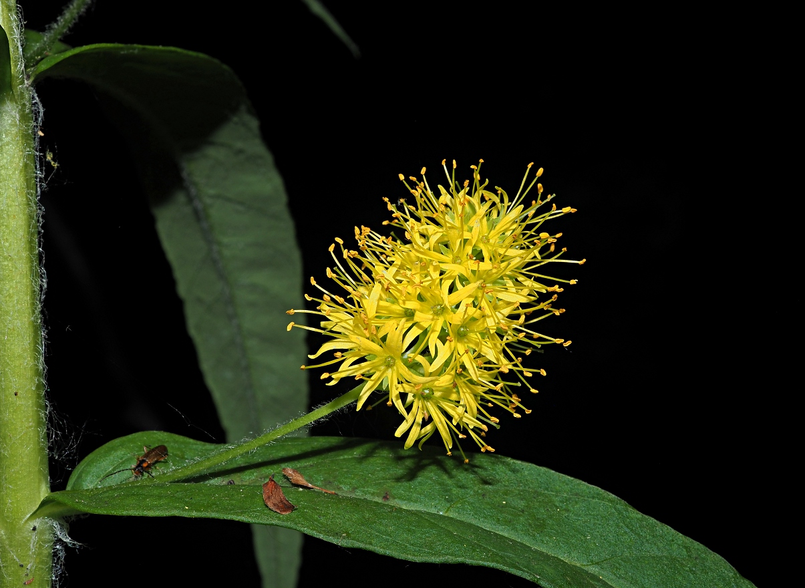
The span of the yellow flower cluster from edge to edge is 2.1cm.
Straight-line distance, the small beetle at <144, 462> to the green stem at <258, 441>: 1.4cm.
